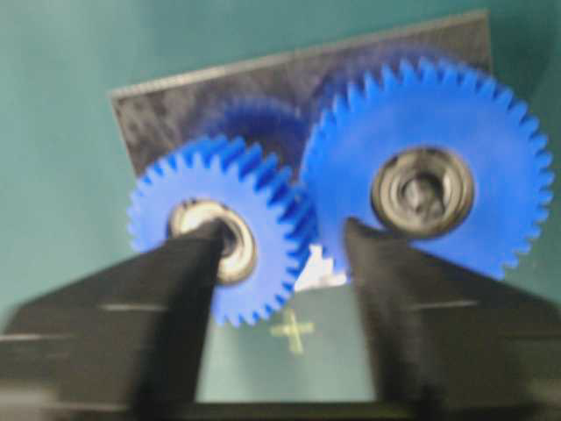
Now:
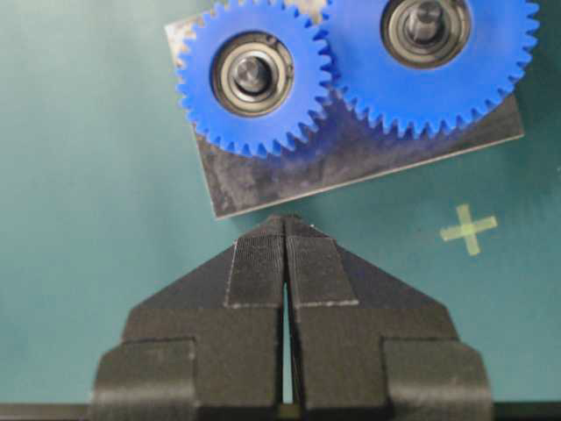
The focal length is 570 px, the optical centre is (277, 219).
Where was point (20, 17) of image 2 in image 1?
out of view
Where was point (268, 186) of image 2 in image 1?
hidden
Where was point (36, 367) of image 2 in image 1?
out of view
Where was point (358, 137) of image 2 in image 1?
hidden
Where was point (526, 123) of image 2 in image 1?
hidden
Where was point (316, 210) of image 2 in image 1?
hidden
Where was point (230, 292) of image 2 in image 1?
on the gripper
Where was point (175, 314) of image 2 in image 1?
on the gripper
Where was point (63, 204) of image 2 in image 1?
out of view
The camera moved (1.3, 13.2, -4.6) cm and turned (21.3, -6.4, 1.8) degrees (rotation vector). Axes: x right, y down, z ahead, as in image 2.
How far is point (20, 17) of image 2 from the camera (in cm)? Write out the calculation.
Match in image 1: out of view, so can't triangulate
Depth ≈ 31.8 cm
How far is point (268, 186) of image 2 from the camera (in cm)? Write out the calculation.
Match in image 1: hidden, so can't triangulate
Depth ≈ 27.1 cm
